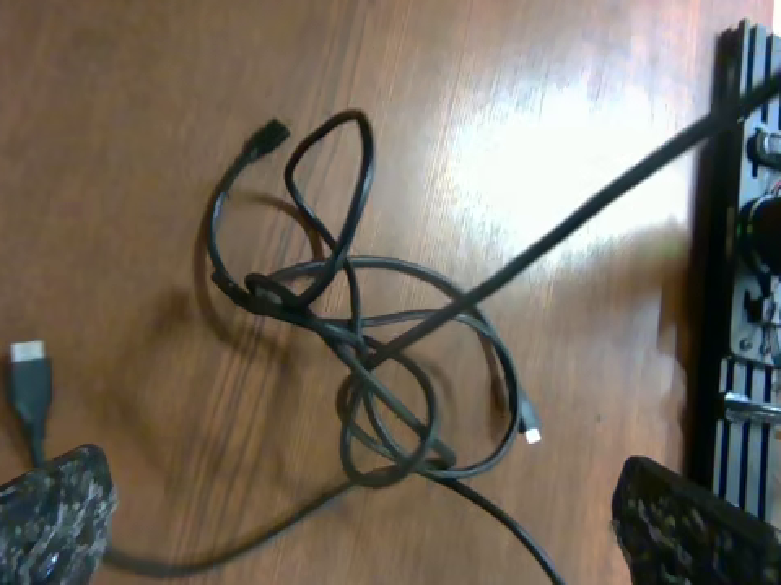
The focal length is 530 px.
**Question:** How far do I shift left or right to line up with the small plug at column 31, row 382? Answer in a sentence.
**Answer:** Lining my fingers up with the small plug at column 31, row 382 takes a sideways move of 0.178 meters to the left.

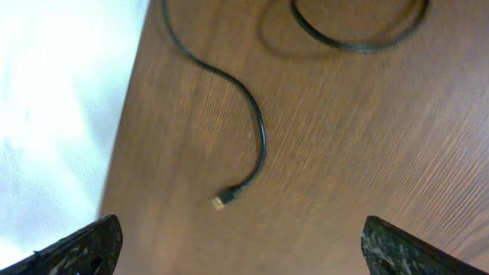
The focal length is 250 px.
**Question:** How far do I shift left or right to line up with the small plug at column 228, row 195? Answer in a sentence.
**Answer:** Lining my fingers up with the small plug at column 228, row 195 takes a sideways move of 0.018 meters to the left.

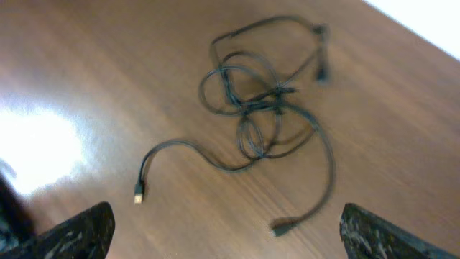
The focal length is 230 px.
**Question:** How far do I shift left or right to line up with the small plug at column 139, row 185? Answer in a sentence.
**Answer:** Lining my fingers up with the small plug at column 139, row 185 takes a sideways move of 0.155 meters to the left.

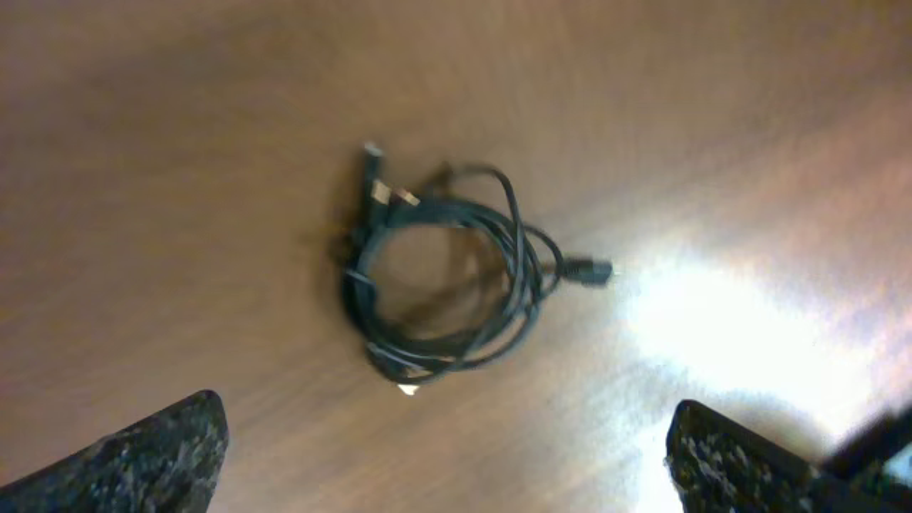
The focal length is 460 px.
**Question:** How far do I shift left or right to line up with the small plug at column 587, row 271? Answer in a sentence.
**Answer:** Lining my fingers up with the small plug at column 587, row 271 takes a sideways move of 0.107 meters to the right.

